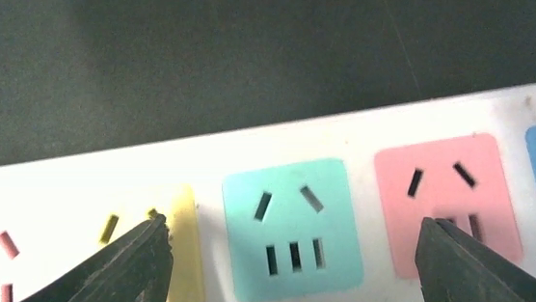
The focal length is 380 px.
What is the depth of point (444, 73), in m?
0.135
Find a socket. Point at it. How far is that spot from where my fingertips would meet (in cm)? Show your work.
Where the fingertips would meet: at (294, 238), depth ≈ 9.6 cm
Socket: at (451, 178), depth ≈ 10.0 cm
Forward = object depth - fingertip depth = 10.0 - 9.6 = 0.4 cm
Right of the fingertips ≈ 4.2 cm
Down from the fingertips ≈ -1.4 cm
Straight-line distance = sqrt(forward^2 + right^2 + down^2) = sqrt(0.4^2 + 4.2^2 + (-1.4)^2) = 4.4 cm
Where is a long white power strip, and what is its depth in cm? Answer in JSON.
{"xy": [294, 217], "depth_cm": 10.0}
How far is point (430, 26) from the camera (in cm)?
13.8
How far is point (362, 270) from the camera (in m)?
0.097
